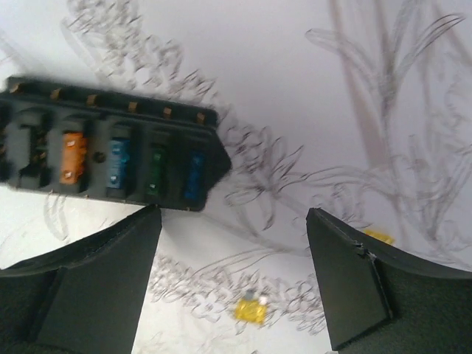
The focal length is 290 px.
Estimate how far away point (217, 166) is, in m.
0.152
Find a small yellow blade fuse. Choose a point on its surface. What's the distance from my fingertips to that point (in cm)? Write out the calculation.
Where the fingertips would meet: at (227, 213), depth ≈ 14.9 cm
Small yellow blade fuse: at (251, 310), depth ≈ 17.7 cm
Forward = object depth - fingertip depth = 17.7 - 14.9 = 2.8 cm
Right of the fingertips ≈ 1.4 cm
Down from the fingertips ≈ 6.3 cm
Total distance = √(forward² + right² + down²) = √(2.8² + 1.4² + 6.3²) = 7.0 cm
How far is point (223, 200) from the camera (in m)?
0.158
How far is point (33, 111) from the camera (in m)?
0.114
